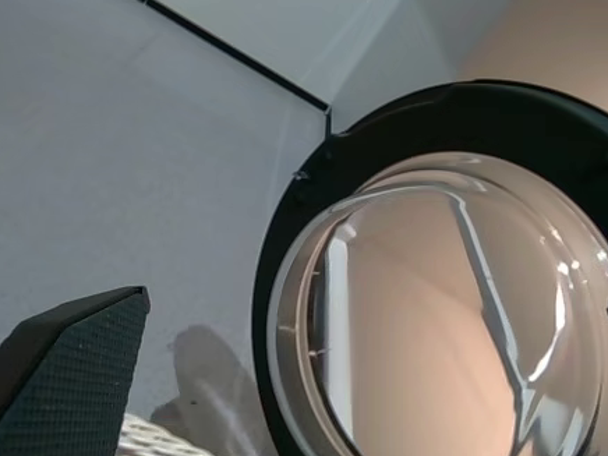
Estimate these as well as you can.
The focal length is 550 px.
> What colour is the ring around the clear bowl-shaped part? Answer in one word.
Black
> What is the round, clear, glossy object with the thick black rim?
It looks like the door of a front-loading washing machine or dryer.
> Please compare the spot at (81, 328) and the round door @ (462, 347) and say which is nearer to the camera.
That would be the spot at (81, 328).
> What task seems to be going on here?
The gripper seems to be working at a front-loading washer or dryer, perhaps to load or unload it or to move its door.
